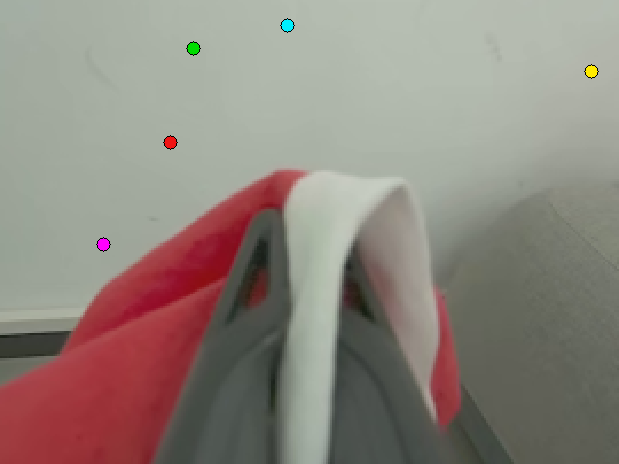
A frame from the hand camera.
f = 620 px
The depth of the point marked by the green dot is 57 cm.
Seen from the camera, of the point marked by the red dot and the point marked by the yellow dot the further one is the point marked by the yellow dot.
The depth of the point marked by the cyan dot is 58 cm.
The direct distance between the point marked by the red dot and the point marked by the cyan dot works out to 17 cm.
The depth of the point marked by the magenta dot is 67 cm.
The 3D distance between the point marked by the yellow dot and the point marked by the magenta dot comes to 62 cm.
